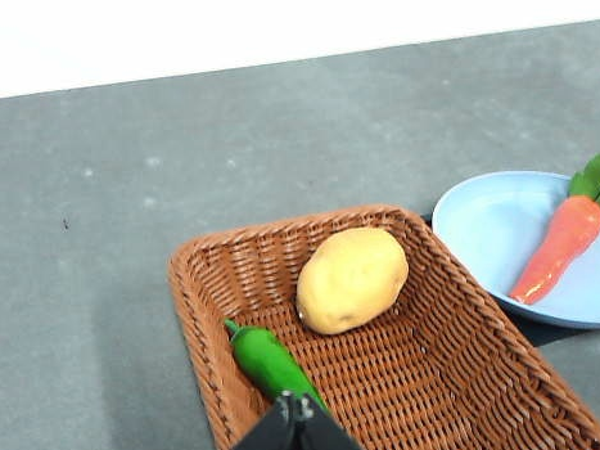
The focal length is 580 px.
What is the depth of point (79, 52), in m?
0.693
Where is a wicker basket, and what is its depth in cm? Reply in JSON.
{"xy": [492, 412], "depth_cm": 35.9}
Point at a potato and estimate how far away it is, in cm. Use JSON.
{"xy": [351, 279], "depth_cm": 38.4}
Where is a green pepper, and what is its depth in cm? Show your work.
Pixel: (267, 361)
Edges: (255, 383), (289, 352)
Span in pixels = sqrt((289 - 255)^2 + (383 - 352)^2) = 46 px
Real span ≈ 2.9 cm
Distance from the camera = focal length * real span / span in pixels = 580 * 2.9 / 46 = 36.6 cm
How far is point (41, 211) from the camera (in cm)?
54.0
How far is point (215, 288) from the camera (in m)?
0.420
